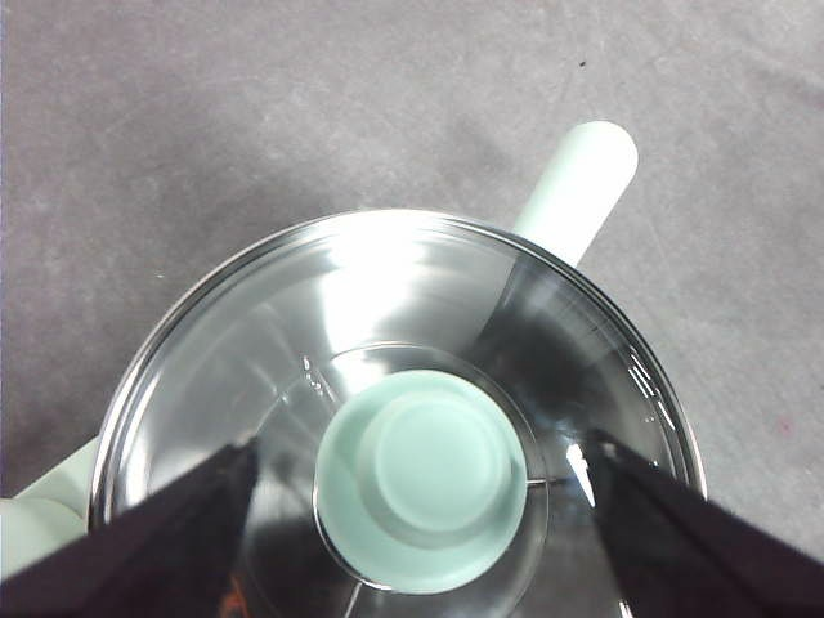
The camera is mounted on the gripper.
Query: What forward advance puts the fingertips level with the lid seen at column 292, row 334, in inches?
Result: 2.3 inches
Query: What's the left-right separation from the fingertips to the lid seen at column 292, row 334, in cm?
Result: Left 4.0 centimetres
